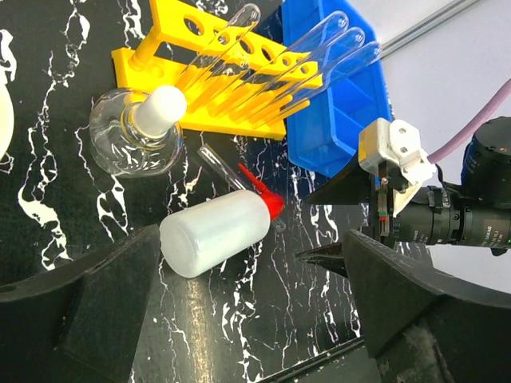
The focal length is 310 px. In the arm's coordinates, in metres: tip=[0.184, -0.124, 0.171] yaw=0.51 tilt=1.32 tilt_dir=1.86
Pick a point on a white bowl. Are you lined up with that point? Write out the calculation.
White bowl: at (5, 105)
Going straight down, the gripper lands at: (124, 269)
Error right in the picture ≈ -0.107 m
Error up in the picture ≈ 0.078 m
Picture right, in the arm's axes = (cos(yaw), sin(yaw)) = (cos(0.51), sin(0.51)) = (0.873, 0.488)
Picture up, in the arm's axes = (-sin(yaw), cos(yaw)) = (-0.488, 0.873)
Move = error right × picture right + error up × picture up = -0.107 × (0.873, 0.488) + 0.078 × (-0.488, 0.873) = (-0.131, 0.016) m
Goal = tip + move = (0.184, -0.124) + (-0.131, 0.016) = (0.053, -0.108) m
Distance to move = √((-0.131)² + 0.016²) = 0.132 m
Lined up (within 0.02 m)? 0.132 ≥ 0.02, so no
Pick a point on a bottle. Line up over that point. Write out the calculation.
Bottle: at (133, 127)
Going straight down, the gripper lands at: (124, 269)
Error right in the picture ≈ -0.032 m (measured in the arm's xy plane; from this camera angle, the point appears right of the landing spot)
Error up in the picture ≈ 0.099 m
Picture right, in the arm's axes = (cos(yaw), sin(yaw)) = (cos(0.51), sin(0.51)) = (0.873, 0.488)
Picture up, in the arm's axes = (-sin(yaw), cos(yaw)) = (-0.488, 0.873)
Move = error right × picture right + error up × picture up = -0.032 × (0.873, 0.488) + 0.099 × (-0.488, 0.873) = (-0.076, 0.071) m
Goal = tip + move = (0.184, -0.124) + (-0.076, 0.071) = (0.108, -0.053) m
Distance to move = √((-0.076)² + 0.071²) = 0.104 m
Already lined up (within 0.02 m)? 0.104 ≥ 0.02, so no
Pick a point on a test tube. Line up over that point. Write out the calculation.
Test tube: at (208, 155)
Going straight down, the gripper lands at: (124, 269)
Error right in the picture ≈ 0.074 m
Error up in the picture ≈ 0.138 m
Picture right, in the arm's axes = (cos(yaw), sin(yaw)) = (cos(0.51), sin(0.51)) = (0.873, 0.488)
Picture up, in the arm's axes = (-sin(yaw), cos(yaw)) = (-0.488, 0.873)
Move = error right × picture right + error up × picture up = 0.074 × (0.873, 0.488) + 0.138 × (-0.488, 0.873) = (-0.003, 0.157) m
Goal = tip + move = (0.184, -0.124) + (-0.003, 0.157) = (0.181, 0.033) m
Distance to move = √((-0.003)² + 0.157²) = 0.157 m
Already lined up (within 0.02 m)? 0.157 ≥ 0.02, so no
